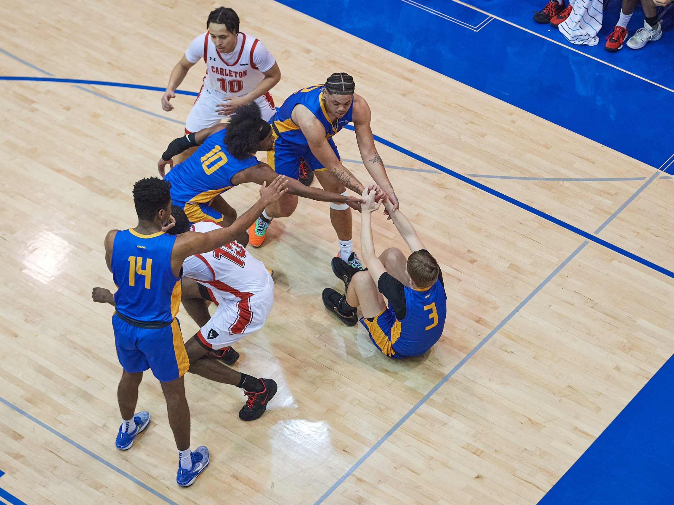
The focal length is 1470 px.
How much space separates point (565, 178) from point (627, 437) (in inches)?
168

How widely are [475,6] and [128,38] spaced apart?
179 inches

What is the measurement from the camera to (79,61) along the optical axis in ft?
50.9

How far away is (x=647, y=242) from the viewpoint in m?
12.5

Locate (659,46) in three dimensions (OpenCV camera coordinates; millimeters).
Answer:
(3724, -2381, 16941)

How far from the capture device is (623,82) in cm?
1619

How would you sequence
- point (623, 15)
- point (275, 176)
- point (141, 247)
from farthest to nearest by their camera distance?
point (623, 15) → point (275, 176) → point (141, 247)

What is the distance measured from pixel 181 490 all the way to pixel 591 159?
659cm

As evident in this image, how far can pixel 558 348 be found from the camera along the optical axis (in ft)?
35.5

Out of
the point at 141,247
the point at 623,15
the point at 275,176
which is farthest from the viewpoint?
the point at 623,15

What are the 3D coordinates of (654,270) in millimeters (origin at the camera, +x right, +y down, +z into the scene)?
(2613, 146, 12065)

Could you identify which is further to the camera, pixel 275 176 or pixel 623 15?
pixel 623 15

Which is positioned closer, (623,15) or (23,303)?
(23,303)

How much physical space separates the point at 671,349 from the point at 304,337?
2.74 meters

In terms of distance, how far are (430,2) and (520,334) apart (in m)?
8.23

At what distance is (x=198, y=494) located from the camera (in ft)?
29.7

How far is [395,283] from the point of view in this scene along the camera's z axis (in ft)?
31.6

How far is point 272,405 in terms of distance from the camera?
999cm

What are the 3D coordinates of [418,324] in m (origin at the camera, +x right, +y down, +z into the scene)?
(0.54, 0.47, 9.66)

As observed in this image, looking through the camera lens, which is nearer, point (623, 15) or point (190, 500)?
point (190, 500)

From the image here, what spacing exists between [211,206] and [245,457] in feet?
7.55

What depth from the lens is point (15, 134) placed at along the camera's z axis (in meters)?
13.7

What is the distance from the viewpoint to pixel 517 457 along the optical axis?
9564 millimetres
